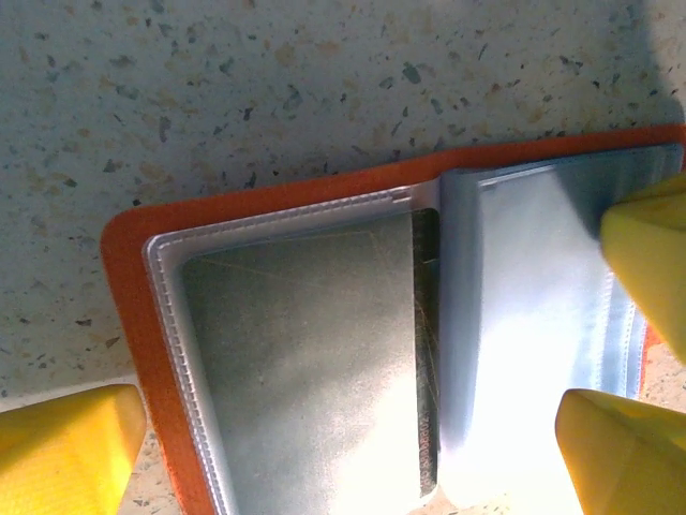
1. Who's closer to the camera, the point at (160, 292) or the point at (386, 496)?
the point at (160, 292)
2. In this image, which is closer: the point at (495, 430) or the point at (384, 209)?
the point at (384, 209)
